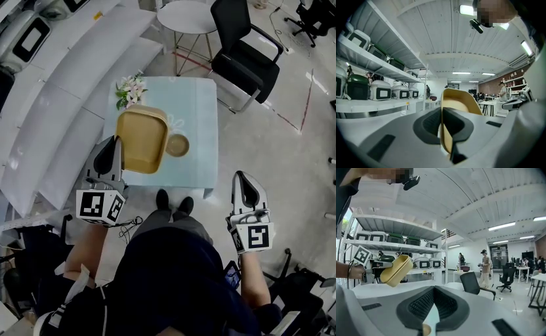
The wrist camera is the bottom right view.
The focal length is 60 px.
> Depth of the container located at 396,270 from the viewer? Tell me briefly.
Around 0.6 ft.
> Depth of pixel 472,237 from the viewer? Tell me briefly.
Around 12.8 ft.
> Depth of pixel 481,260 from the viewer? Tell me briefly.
Around 12.8 ft.
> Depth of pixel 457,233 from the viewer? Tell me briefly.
Around 10.1 ft.
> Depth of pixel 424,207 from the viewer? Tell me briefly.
Around 5.4 ft.
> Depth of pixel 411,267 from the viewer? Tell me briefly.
Around 0.8 ft.
